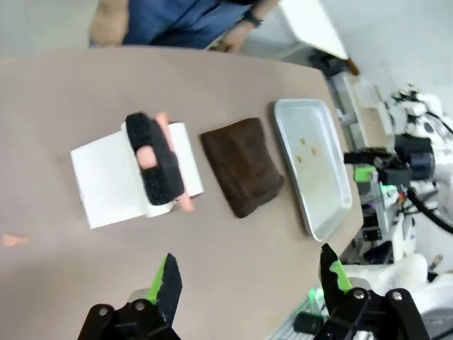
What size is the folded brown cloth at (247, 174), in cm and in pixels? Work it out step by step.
Real span ≈ 16.5 cm
Edge pixels: (227, 125), (260, 206)
Apparent span = sqrt((260 - 227)^2 + (206 - 125)^2) = 87 px
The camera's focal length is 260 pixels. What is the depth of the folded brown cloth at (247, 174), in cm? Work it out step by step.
Depth = focal length * real span / apparent span = 260 * 16.5 / 87 = 49.3 cm
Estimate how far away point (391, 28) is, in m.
2.641
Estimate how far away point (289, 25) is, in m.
0.831
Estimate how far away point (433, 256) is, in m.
2.743
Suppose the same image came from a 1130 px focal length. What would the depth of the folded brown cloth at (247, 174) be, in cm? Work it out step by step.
Depth = focal length * real span / apparent span = 1130 * 16.5 / 87 = 214.3 cm
